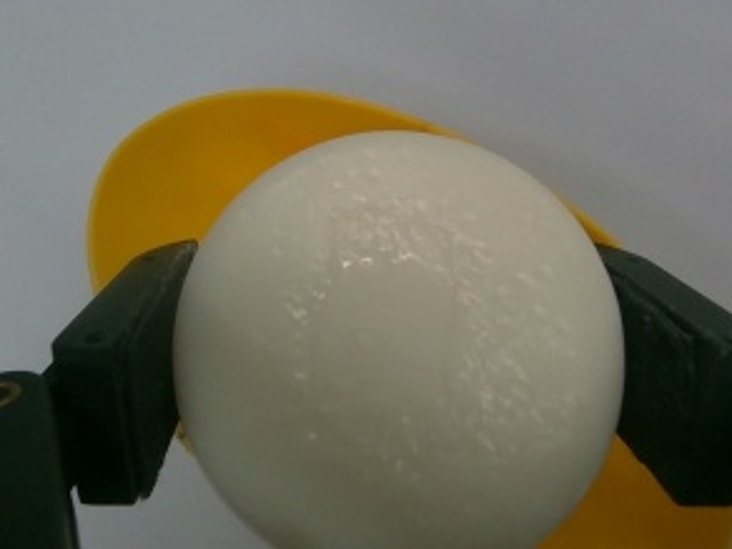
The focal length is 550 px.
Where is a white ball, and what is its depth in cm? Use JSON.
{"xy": [397, 332], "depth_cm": 7.2}
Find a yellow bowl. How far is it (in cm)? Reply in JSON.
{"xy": [194, 154], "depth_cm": 11.6}
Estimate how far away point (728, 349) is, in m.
0.066
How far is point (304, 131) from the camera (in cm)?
11.4
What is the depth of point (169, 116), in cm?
11.0
